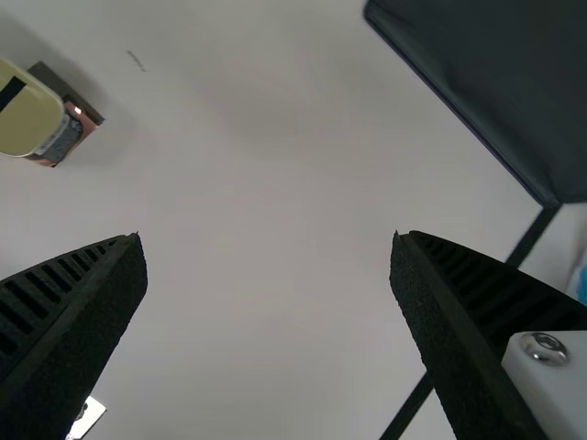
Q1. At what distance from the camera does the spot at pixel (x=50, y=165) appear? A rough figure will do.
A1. Measured from the camera, the spot at pixel (x=50, y=165) is 29 cm away.

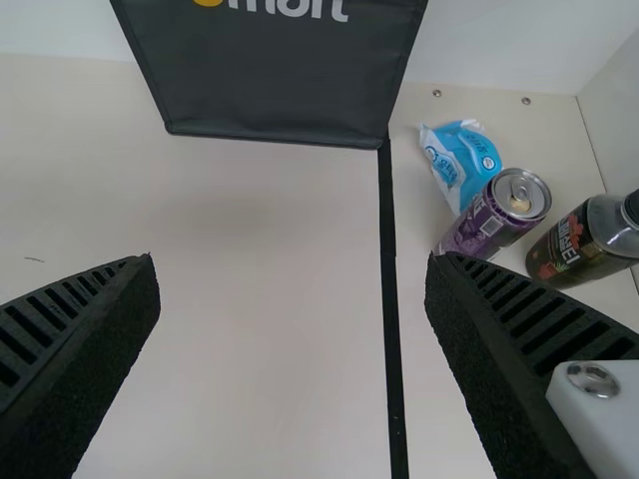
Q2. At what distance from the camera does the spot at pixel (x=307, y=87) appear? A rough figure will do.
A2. Measured from the camera, the spot at pixel (x=307, y=87) is 45 cm away.

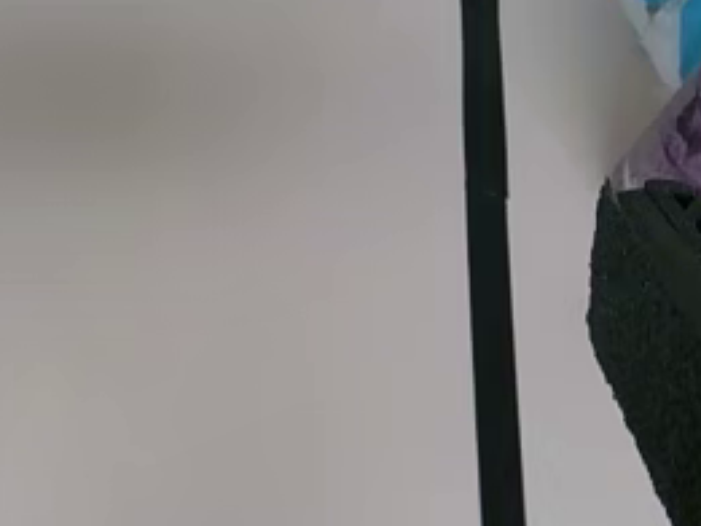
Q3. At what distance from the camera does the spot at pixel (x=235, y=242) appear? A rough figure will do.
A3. Measured from the camera, the spot at pixel (x=235, y=242) is 45 cm away.

